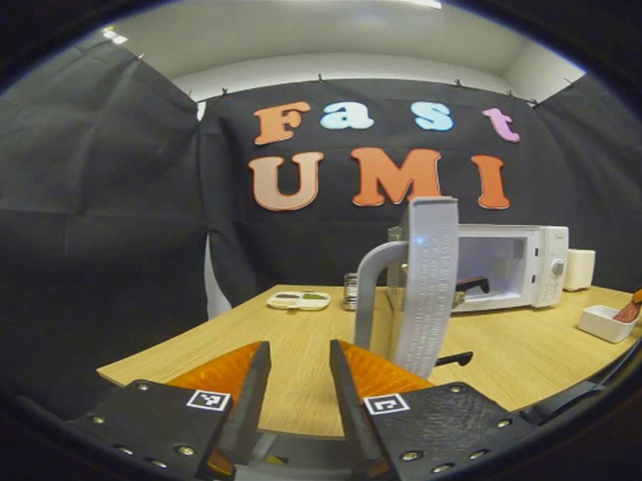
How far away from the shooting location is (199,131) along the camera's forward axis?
1.24m

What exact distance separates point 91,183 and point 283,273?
885 mm

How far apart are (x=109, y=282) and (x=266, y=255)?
0.69 meters

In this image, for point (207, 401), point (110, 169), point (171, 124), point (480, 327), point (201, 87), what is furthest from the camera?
point (201, 87)

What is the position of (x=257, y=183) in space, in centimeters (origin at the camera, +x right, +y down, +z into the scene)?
(-27.9, -29.5, 107.7)

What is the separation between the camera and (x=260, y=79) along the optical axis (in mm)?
1441

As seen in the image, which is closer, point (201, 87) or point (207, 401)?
point (207, 401)

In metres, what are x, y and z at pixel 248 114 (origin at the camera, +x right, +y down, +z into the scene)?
(-0.393, -0.817, 1.223)

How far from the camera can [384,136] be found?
3.427 ft

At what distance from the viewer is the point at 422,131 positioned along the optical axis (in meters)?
1.02

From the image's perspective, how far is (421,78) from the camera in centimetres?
125.1

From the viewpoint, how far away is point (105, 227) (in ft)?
1.92

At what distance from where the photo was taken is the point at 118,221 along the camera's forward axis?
638 millimetres

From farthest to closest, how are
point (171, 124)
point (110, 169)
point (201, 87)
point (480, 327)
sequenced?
point (201, 87) > point (171, 124) > point (110, 169) > point (480, 327)

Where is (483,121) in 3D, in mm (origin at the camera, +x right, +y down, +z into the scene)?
(868, -704, 979)

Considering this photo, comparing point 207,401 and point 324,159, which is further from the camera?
point 324,159

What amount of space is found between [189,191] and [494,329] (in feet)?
4.07

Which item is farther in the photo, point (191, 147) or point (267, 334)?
point (191, 147)

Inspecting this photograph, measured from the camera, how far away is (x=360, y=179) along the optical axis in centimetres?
99.2

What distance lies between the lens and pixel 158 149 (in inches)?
34.39

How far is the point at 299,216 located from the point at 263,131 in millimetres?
565

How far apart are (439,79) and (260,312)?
1850mm

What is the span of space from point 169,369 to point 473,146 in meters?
1.37
